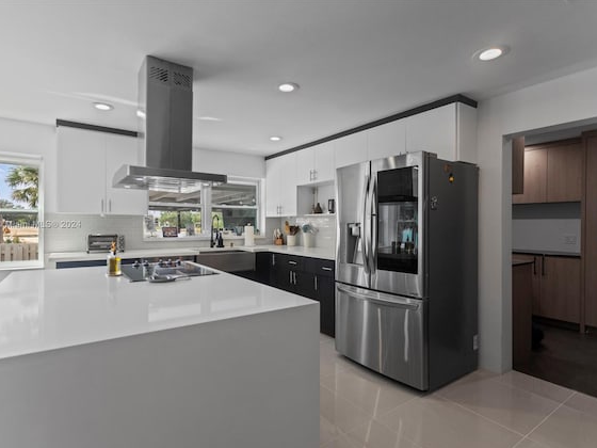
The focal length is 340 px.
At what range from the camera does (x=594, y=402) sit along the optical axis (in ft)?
8.15

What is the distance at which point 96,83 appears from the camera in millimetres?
2661

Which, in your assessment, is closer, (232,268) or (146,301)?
(146,301)

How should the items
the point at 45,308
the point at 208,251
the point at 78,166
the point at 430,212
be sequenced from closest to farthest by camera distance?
the point at 45,308 < the point at 430,212 < the point at 78,166 < the point at 208,251

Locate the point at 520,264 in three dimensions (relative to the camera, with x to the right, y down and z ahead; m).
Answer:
(2.05, 0.37, 3.25)

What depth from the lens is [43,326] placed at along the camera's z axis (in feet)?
3.97

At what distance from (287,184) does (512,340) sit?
323 centimetres

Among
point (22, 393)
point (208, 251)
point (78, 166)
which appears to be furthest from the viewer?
point (208, 251)

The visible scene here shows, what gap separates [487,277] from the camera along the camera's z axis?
2980mm

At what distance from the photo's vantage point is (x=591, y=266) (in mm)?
3949

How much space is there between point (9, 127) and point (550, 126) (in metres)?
5.11

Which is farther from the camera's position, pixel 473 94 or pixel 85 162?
pixel 85 162

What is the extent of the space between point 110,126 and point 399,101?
10.3ft

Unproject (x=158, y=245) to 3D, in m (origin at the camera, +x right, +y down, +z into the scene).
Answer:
(-1.88, 0.29, 4.51)

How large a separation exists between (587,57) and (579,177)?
2.38 metres

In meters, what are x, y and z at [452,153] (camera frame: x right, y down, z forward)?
(1.30, -0.60, 2.94)

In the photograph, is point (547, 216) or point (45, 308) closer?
point (45, 308)

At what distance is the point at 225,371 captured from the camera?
136cm

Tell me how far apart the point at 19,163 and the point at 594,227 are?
253 inches

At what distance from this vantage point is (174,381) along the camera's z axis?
1.25 meters

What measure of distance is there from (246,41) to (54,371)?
1.95m

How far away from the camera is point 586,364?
316cm

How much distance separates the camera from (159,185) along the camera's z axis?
2650mm
